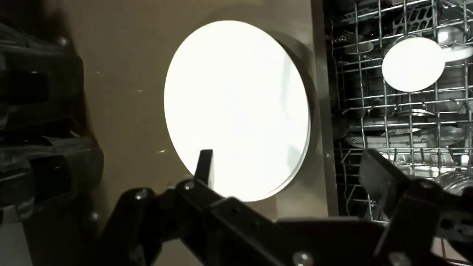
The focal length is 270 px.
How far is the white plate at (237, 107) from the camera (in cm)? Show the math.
Actual size ≈ 20.6 cm
Edges: (220, 21), (252, 200)
Size in the image = √((252 − 220)² + (200 − 21)²) = 182 px
Depth = focal length × actual size ÷ size in the image = 270 × 20.6 ÷ 182 = 30.6 cm
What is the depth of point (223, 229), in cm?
8.7
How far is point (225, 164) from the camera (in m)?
0.34
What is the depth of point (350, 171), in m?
0.60
